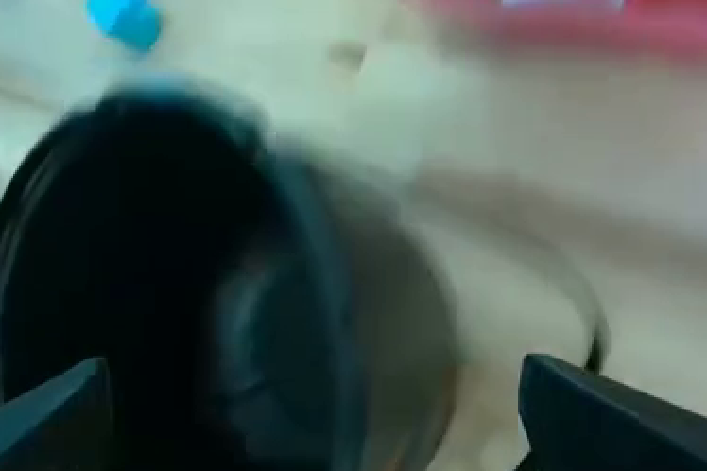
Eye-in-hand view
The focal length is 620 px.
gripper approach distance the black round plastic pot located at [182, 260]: 17.7 centimeters
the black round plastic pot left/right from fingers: 5.2 centimeters to the left
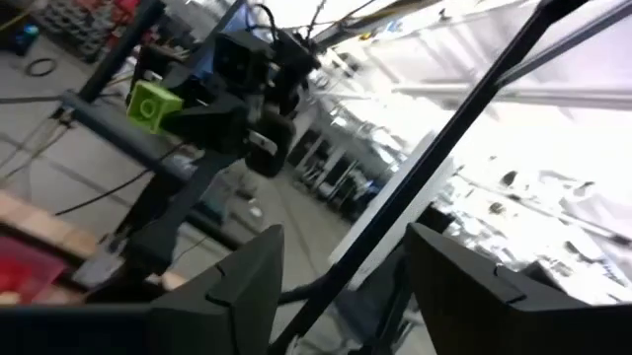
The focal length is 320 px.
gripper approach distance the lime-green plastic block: 15.3 centimeters
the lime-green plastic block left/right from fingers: 13.7 centimeters to the left
